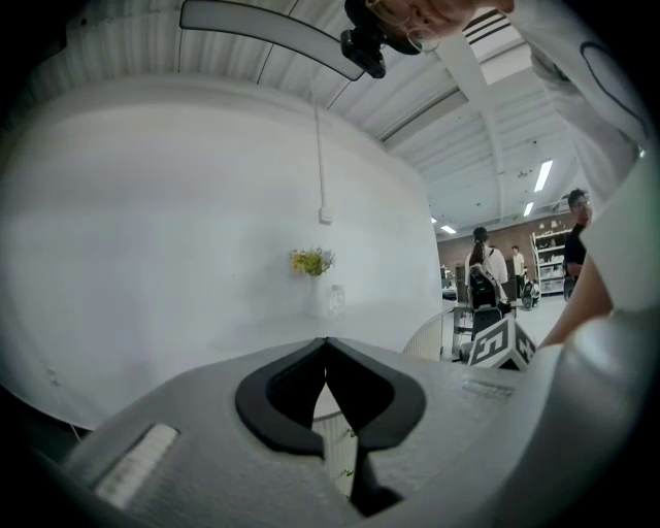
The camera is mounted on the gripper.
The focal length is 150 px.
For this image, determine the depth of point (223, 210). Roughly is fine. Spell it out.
sixty-seven centimetres
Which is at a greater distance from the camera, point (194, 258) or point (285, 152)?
point (285, 152)
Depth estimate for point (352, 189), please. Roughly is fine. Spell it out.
one hundred twenty-one centimetres
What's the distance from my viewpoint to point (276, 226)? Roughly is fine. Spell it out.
eighty-two centimetres
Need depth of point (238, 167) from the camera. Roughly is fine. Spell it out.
seventy-three centimetres
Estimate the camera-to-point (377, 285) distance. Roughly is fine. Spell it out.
one hundred twenty-one centimetres
